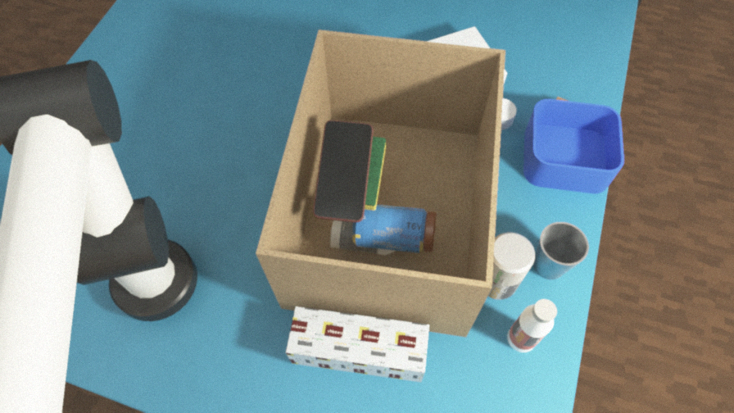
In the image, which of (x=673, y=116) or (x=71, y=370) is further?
(x=673, y=116)

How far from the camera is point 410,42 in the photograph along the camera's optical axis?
884mm

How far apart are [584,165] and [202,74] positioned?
30.56 inches

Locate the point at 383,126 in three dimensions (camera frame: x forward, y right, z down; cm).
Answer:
(107.3, 3.2, -15.4)

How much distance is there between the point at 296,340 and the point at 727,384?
1329 mm

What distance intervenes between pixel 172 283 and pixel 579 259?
2.107ft

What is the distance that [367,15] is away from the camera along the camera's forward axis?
1.223 meters

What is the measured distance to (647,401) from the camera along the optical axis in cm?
149.9

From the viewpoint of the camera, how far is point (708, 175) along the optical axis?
1838 mm

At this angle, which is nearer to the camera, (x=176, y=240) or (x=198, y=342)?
(x=198, y=342)

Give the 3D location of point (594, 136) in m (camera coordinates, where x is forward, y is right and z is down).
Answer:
(1.056, 0.432, -0.133)

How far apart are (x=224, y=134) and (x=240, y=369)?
0.452 m

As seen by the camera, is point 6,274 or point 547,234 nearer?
point 6,274

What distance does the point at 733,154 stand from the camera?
187.7 cm

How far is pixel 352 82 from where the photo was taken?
38.84 inches

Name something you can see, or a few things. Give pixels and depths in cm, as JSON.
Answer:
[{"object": "box", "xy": [358, 343], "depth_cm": 80.5}, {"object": "can", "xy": [510, 264], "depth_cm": 80.4}, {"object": "bin", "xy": [573, 145], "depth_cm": 104.7}, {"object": "phone", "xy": [343, 171], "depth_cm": 82.9}]

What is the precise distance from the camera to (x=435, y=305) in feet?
2.528

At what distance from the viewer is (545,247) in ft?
3.049
